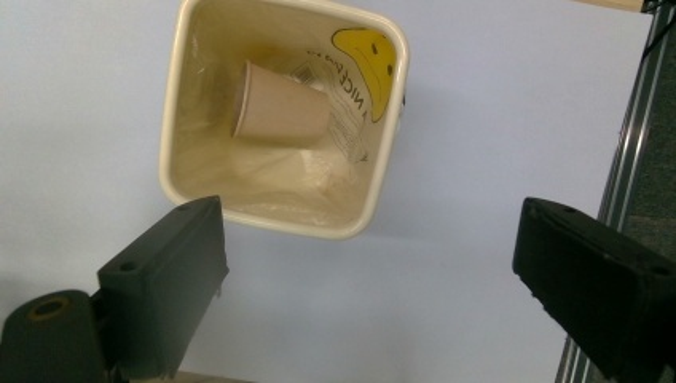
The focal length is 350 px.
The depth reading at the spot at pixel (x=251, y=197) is 30.4 centimetres.
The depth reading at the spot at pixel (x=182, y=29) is 22.5 centimetres.
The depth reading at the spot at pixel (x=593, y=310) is 7.1 centimetres.
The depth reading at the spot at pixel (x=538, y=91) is 37.0 centimetres.
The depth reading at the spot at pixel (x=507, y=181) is 38.5 centimetres.
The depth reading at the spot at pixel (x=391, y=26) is 22.0 centimetres.
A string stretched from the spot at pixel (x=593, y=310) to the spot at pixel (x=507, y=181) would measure 34.5 centimetres.
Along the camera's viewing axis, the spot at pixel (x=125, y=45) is 36.3 centimetres out.
